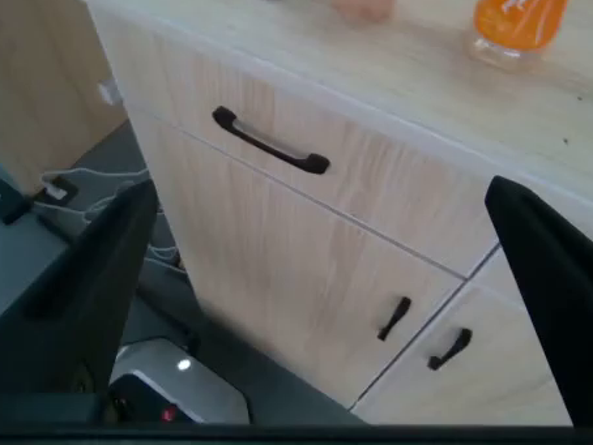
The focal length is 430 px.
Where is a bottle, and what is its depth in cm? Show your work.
Pixel: (520, 8)
Edges: (480, 0), (558, 28)
Size in pixels = √((558 - 480)² + (28 - 0)²) = 83 px
Physical size ≈ 6.8 cm
Distance from the camera = focal length · physical size / size in pixels = 430 · 6.8 / 83 = 35.2 cm
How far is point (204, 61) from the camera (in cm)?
37.3
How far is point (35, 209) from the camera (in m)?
1.449
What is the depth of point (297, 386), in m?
1.235
